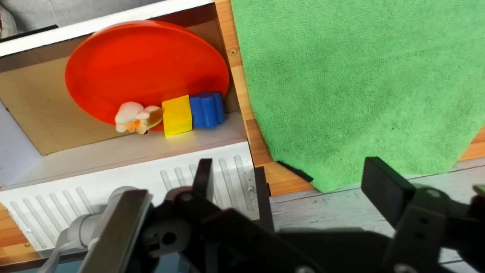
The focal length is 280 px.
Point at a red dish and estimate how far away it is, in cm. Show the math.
Location: (147, 64)
Endpoints: (66, 87), (214, 49)
Apparent span = sqrt((214 - 66)**2 + (87 - 49)**2) = 153 px
Physical span ~ 17.1 cm
Distance from the camera = focal length * physical span / apparent span = 280 * 17.1 / 153 = 31.3 cm
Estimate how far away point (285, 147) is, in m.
0.343
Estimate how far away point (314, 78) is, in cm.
31.2
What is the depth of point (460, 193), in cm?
34.7
